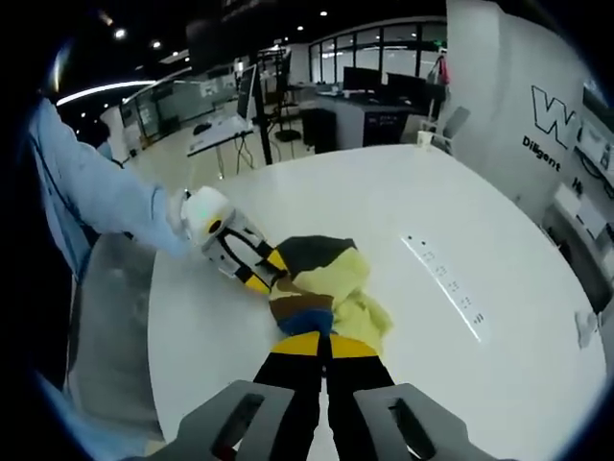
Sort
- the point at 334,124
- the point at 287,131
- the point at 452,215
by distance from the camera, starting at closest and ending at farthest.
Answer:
the point at 452,215 < the point at 334,124 < the point at 287,131

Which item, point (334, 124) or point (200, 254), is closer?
point (200, 254)

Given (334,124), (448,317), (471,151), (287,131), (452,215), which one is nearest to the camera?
(448,317)

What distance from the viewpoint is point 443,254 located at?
37.5 centimetres

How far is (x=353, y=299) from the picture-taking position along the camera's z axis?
0.297 m

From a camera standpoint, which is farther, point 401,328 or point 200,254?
point 200,254

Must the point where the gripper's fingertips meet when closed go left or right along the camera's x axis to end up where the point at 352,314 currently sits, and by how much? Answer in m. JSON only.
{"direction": "right", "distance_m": 0.037}

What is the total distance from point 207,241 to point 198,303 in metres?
0.143

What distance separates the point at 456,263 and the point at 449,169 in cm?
51.1

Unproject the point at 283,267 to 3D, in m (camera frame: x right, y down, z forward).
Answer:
(-0.056, 0.042, 0.313)

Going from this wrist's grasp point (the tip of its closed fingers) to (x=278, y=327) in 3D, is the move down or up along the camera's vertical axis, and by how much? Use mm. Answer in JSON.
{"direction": "down", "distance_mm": 74}

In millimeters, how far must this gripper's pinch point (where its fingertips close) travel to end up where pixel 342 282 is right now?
169

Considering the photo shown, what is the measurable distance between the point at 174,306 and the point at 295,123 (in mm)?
4221

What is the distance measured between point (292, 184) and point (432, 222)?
1.287 ft

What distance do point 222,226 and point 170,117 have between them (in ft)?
21.378

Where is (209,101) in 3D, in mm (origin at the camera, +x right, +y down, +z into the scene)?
(-3117, -3959, 4114)

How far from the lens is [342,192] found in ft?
1.731

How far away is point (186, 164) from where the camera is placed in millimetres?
2688

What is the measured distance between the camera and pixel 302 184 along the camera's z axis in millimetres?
562

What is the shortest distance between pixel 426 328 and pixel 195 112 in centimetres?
659.2

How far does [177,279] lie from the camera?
35.0 centimetres

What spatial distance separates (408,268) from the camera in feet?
1.170

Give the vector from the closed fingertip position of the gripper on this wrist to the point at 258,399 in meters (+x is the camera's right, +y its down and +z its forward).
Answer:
(-0.031, -0.004, -0.078)

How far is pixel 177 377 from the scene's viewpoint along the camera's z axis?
0.696ft

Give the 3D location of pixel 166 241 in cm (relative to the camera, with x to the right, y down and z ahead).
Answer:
(-26.6, 0.1, 27.9)

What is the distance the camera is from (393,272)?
353mm

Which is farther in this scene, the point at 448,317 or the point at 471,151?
the point at 471,151
